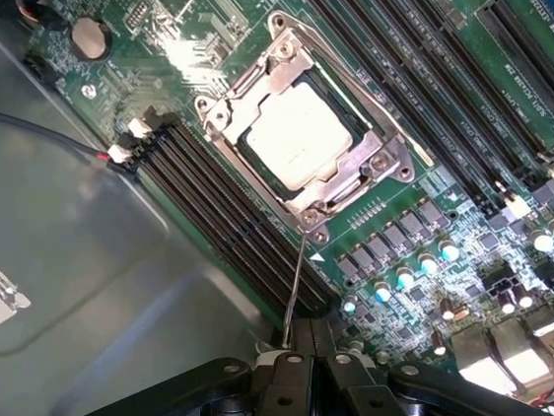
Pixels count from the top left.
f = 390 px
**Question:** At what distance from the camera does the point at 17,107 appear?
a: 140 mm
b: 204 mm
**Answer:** b

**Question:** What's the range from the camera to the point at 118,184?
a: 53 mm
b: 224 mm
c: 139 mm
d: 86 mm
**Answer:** b

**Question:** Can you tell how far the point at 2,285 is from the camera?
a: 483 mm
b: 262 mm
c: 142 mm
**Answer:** c

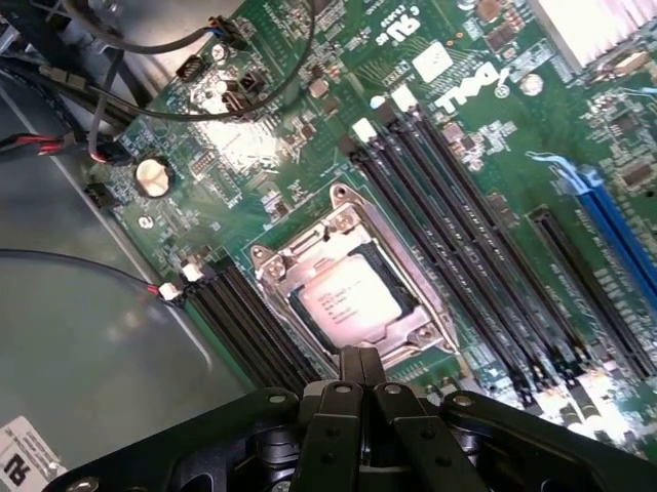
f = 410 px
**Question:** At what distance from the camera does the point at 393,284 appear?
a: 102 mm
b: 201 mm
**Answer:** b

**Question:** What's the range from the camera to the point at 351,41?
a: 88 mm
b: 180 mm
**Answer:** b

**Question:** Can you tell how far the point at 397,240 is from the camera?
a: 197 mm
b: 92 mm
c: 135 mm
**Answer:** a

